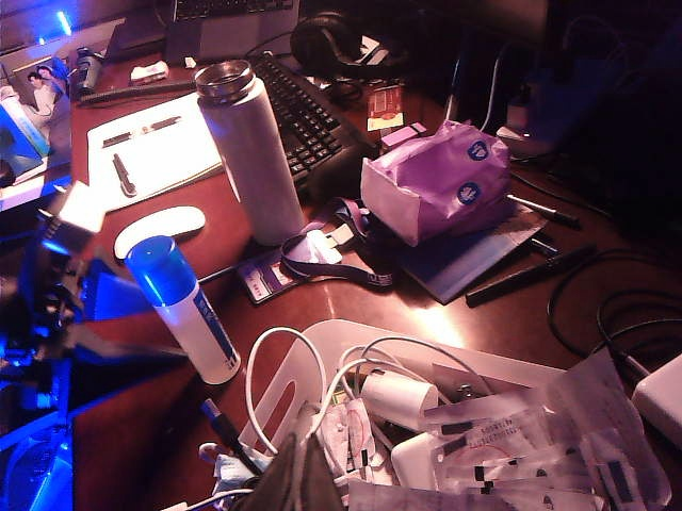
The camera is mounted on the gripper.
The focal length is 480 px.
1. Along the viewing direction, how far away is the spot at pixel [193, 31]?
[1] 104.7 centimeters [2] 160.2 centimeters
[1]
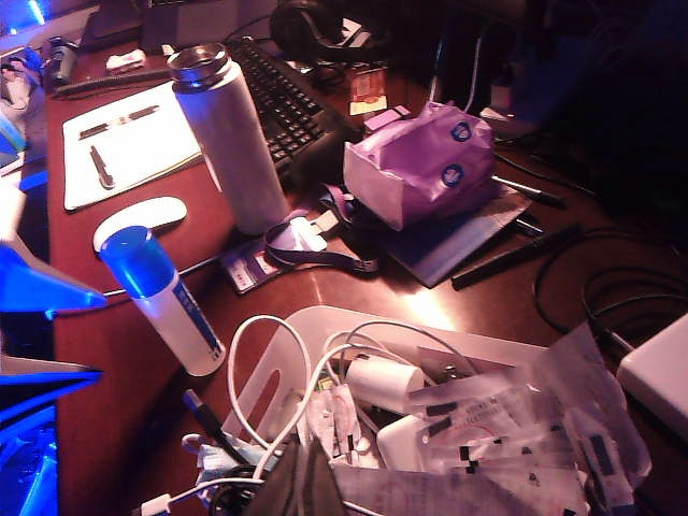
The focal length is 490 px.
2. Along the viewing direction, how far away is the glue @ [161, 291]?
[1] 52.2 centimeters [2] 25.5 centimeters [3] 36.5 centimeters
[3]
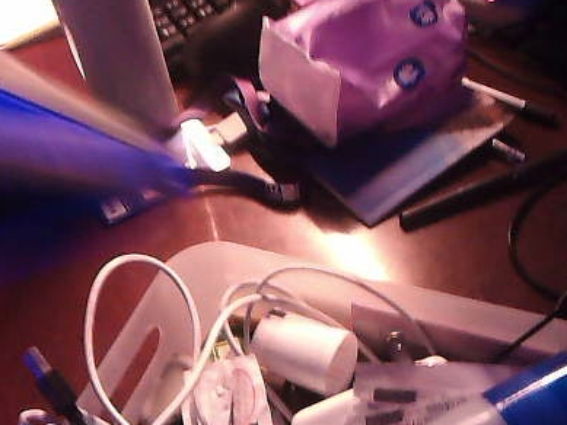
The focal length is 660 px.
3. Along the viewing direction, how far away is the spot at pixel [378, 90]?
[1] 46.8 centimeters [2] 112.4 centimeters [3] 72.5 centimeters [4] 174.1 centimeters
[1]
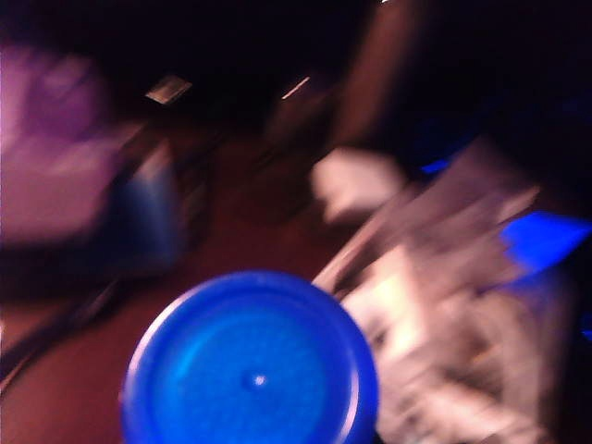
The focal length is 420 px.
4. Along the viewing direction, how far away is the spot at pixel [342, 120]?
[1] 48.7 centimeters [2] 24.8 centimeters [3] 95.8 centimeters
[1]
